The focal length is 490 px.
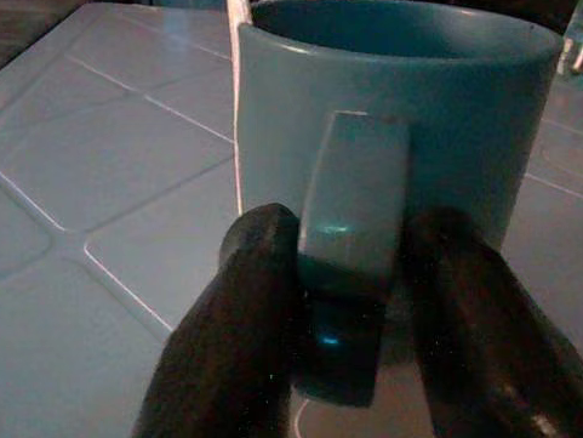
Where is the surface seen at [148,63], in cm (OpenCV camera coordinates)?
(-10.8, -11.7, 37.3)

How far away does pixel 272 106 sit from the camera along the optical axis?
0.105 meters

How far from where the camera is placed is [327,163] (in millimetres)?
84

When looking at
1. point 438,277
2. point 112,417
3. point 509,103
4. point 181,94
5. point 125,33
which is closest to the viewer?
point 438,277

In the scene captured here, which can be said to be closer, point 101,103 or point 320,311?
point 320,311

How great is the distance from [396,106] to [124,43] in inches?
14.97

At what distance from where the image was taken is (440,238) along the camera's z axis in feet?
0.247

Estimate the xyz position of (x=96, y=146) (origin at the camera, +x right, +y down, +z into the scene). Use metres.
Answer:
(-0.102, -0.038, 0.260)

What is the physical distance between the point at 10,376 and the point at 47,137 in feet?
0.509

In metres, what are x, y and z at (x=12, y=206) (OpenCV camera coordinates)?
(-0.118, -0.005, 0.213)

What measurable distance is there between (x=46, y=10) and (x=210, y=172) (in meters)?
0.325

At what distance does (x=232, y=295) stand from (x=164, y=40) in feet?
1.365

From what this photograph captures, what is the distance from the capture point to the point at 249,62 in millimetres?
108

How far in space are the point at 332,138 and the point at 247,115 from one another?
0.114 ft

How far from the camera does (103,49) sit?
0.393m

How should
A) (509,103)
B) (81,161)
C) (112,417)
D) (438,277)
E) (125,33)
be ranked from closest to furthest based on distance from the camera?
(438,277) < (509,103) < (112,417) < (81,161) < (125,33)

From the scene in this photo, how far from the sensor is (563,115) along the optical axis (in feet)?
1.163

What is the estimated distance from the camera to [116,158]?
253mm

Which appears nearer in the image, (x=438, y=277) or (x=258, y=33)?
(x=438, y=277)

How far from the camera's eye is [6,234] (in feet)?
0.654

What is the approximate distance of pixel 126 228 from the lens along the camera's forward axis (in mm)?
209

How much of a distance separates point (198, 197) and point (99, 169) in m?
0.053
